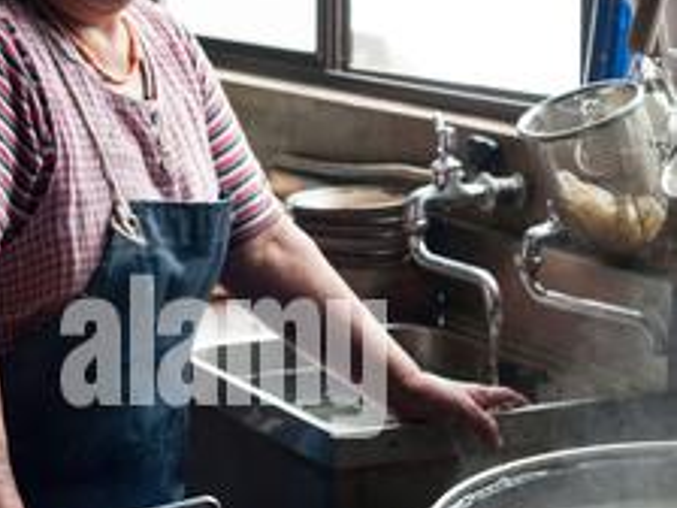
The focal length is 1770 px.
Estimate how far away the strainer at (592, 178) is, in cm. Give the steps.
Edges: (609, 81), (609, 253)
Physical size ≈ 26.0 cm
Size in pixels = 253 − 81 = 172 px
Distance from the camera = focal length × physical size / size in pixels = 1770 × 26.0 / 172 = 267.6 cm
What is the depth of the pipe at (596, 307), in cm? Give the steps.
Edges: (528, 227), (660, 353)
Physical size ≈ 30.0 cm
Size in pixels = √((660 − 528)² + (353 − 227)²) = 182 px
Distance from the camera = focal length × physical size / size in pixels = 1770 × 30.0 / 182 = 291.8 cm
